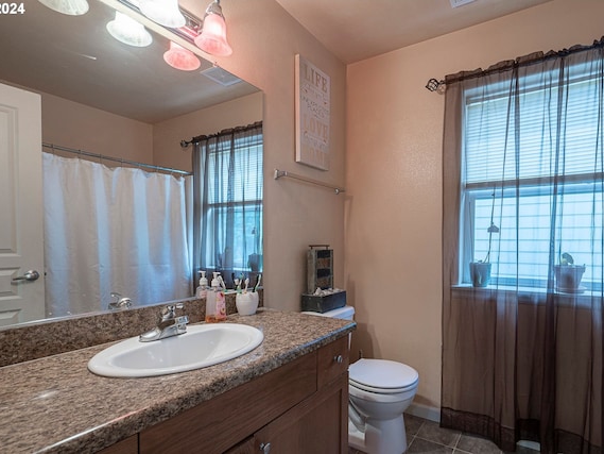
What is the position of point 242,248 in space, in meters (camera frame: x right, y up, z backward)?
(-0.30, -0.11, -1.64)

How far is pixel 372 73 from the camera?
237cm

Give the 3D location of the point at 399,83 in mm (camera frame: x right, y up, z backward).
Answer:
(705, 1032, -2237)

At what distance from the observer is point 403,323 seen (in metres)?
2.21

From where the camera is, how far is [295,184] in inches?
77.3

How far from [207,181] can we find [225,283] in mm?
497

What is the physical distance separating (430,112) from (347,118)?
64 cm

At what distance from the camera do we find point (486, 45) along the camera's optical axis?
1930mm

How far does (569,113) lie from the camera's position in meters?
1.66

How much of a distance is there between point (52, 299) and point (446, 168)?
2.05 metres

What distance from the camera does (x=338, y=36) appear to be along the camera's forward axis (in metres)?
2.13

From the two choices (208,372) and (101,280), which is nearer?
(208,372)

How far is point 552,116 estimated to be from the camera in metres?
1.69

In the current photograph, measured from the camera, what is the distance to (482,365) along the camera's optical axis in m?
1.86

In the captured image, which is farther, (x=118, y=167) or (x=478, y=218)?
(x=478, y=218)

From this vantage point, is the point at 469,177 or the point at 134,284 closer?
the point at 134,284

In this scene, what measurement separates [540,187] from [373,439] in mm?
1690

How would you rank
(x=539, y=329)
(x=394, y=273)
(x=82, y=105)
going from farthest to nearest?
(x=394, y=273), (x=539, y=329), (x=82, y=105)

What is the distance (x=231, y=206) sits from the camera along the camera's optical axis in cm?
161

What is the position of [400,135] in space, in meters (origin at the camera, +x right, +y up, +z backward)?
(0.71, 0.65, -2.22)

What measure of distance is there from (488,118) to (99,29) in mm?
1993

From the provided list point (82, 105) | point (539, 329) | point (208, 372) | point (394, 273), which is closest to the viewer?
point (208, 372)

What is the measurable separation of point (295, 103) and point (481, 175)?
4.06 feet
